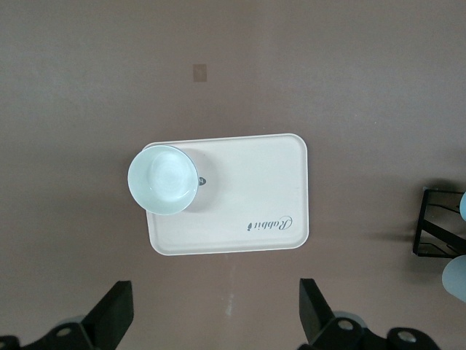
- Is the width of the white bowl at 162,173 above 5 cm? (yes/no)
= yes
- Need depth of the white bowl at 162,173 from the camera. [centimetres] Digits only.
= 52.0
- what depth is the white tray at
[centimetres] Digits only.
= 54.1
